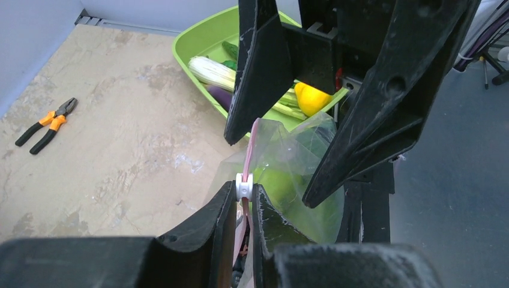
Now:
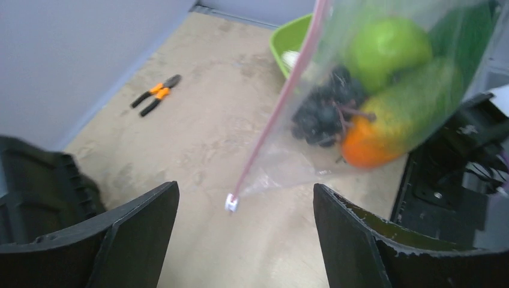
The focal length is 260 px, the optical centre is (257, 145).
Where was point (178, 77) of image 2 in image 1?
[74, 101]
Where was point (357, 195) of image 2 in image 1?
hidden
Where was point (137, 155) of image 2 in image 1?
[36, 202]
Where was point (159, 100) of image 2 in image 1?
[55, 131]
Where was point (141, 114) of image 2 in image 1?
[33, 152]
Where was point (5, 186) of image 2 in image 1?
out of view
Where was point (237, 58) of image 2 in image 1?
[142, 70]
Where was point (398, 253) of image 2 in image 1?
on the gripper
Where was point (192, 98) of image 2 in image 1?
[97, 122]
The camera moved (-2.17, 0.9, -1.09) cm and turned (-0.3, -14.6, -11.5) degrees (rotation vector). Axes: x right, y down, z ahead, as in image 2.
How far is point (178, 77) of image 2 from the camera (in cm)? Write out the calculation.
In image 1: (74, 101)
Lens distortion: small
Corrected for the turn = (74, 101) rotated by (0.3, 14.6, 11.5) degrees = (170, 80)
Parallax in x = 170 - 178 = -8 px, too small to triangulate
Depth by eye ≈ 66.9 cm
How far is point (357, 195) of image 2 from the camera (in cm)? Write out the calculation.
In image 1: hidden, so can't triangulate
Depth by eye ≈ 47.9 cm
